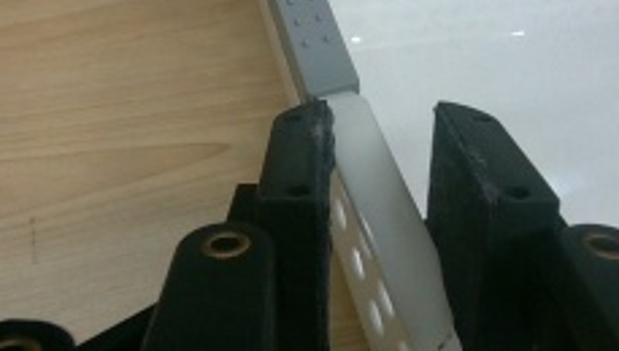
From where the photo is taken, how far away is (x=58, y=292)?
169 mm

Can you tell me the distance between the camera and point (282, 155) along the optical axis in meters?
0.088

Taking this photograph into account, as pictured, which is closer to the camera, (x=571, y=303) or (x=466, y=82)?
(x=571, y=303)

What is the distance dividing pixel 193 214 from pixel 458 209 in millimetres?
112

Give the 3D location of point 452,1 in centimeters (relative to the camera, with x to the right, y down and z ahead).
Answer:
(6.1, -7.4, 24.3)

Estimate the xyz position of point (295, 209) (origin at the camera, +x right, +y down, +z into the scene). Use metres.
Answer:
(-0.002, 0.004, 0.077)

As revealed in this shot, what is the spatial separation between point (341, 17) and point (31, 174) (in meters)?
0.127

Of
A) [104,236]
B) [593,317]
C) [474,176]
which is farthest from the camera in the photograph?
[104,236]

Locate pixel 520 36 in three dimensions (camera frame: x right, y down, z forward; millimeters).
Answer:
(87, -58, 237)

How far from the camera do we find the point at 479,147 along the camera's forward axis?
8.9cm

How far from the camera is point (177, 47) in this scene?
0.217 metres

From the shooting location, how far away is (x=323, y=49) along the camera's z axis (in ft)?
0.381

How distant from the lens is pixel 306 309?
0.082 m

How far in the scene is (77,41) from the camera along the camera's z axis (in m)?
0.213

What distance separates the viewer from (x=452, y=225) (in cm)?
9.1

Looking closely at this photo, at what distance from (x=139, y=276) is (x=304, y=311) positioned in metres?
0.104

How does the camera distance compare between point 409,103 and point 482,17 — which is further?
point 482,17

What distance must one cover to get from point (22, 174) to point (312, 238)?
14.0 cm

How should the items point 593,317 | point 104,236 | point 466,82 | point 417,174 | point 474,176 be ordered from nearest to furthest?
point 593,317
point 474,176
point 104,236
point 417,174
point 466,82

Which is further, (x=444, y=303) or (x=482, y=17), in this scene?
(x=482, y=17)

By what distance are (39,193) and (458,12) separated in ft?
0.567

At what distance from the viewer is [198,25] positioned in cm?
22.3

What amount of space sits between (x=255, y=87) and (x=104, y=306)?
0.089 metres
